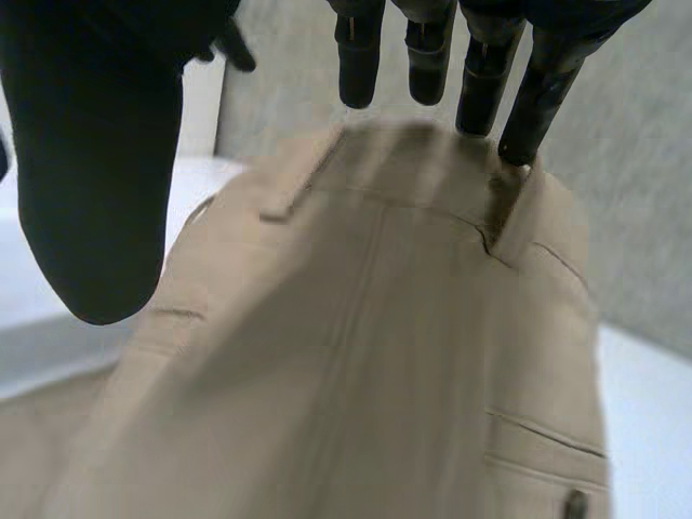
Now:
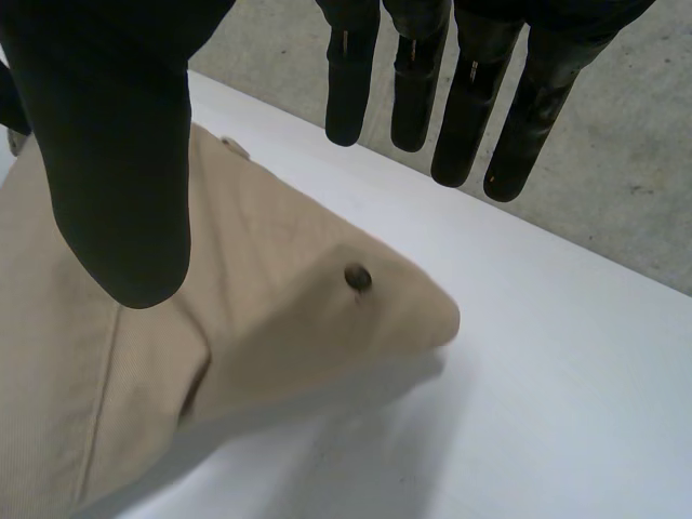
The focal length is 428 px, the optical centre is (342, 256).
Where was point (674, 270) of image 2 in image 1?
out of view
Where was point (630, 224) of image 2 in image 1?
out of view
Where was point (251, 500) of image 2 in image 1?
out of view
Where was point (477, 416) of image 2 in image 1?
out of view
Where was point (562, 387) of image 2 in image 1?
out of view
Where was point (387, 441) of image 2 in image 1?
out of view
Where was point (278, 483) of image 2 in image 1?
out of view
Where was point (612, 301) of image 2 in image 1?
out of view
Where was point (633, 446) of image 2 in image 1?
out of view
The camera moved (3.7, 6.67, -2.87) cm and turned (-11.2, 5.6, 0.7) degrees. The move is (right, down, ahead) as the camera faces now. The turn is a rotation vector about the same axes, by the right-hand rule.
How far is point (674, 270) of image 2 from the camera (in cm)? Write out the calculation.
Match in image 1: out of view, so can't triangulate
Estimated depth ≈ 60.6 cm
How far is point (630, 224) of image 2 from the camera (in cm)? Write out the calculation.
Match in image 1: out of view, so can't triangulate
Estimated depth ≈ 61.2 cm
